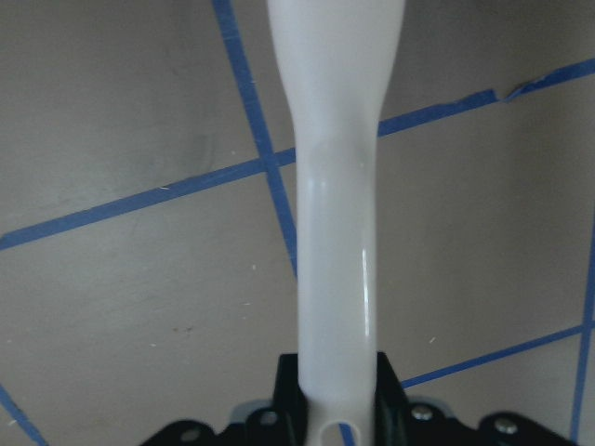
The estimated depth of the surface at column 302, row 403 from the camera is 5 inches.
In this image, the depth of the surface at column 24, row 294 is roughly 12 inches.
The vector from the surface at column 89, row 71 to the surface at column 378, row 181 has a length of 7 inches.
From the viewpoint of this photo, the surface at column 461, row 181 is 12 inches away.
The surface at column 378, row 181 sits 12 inches from the camera.
